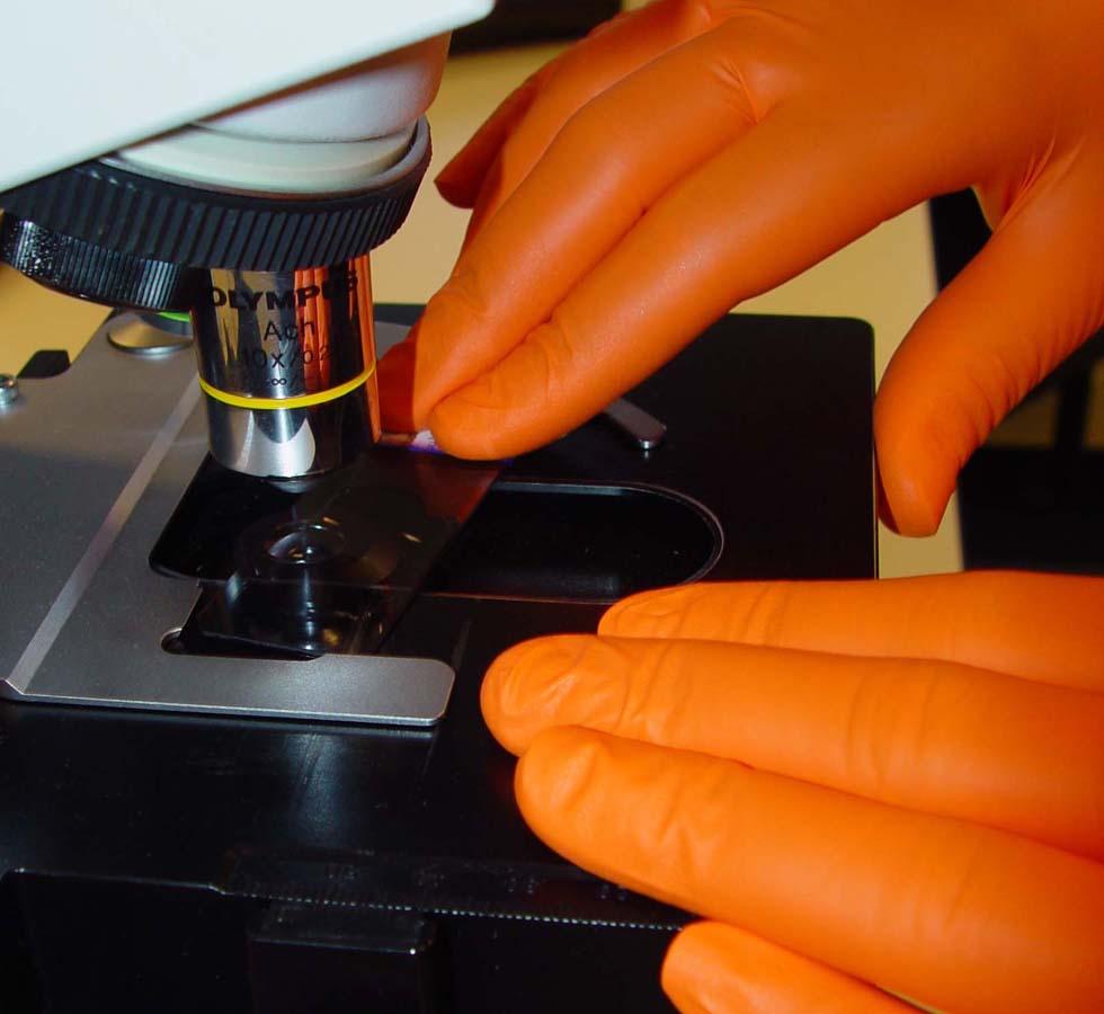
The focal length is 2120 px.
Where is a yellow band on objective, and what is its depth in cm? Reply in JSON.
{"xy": [287, 401], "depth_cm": 28.8}
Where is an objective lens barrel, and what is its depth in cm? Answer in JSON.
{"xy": [288, 367], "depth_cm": 28.5}
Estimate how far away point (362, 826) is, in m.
0.281
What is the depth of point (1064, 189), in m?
0.352
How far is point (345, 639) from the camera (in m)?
0.314
